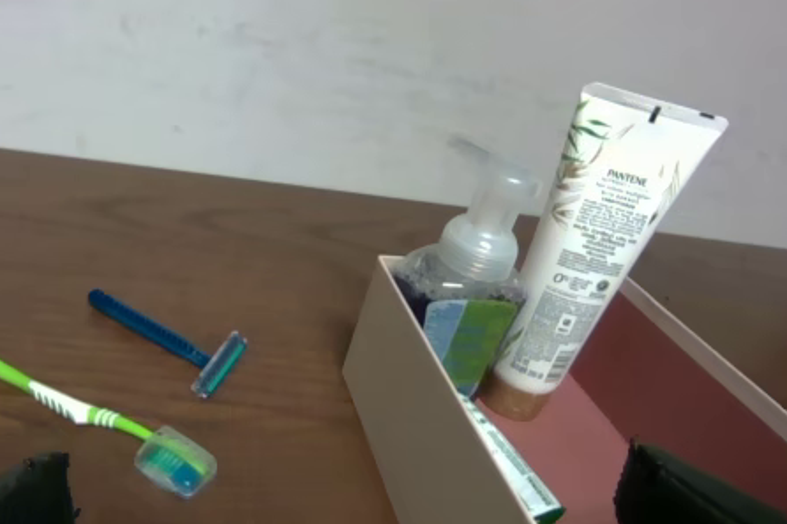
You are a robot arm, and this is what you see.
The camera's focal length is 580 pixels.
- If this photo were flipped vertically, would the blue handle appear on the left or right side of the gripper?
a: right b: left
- b
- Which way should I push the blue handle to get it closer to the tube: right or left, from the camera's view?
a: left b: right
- b
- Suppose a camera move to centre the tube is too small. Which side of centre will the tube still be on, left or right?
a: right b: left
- a
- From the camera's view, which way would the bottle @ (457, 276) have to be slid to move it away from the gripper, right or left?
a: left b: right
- b
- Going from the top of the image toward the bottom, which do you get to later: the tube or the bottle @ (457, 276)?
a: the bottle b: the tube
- a
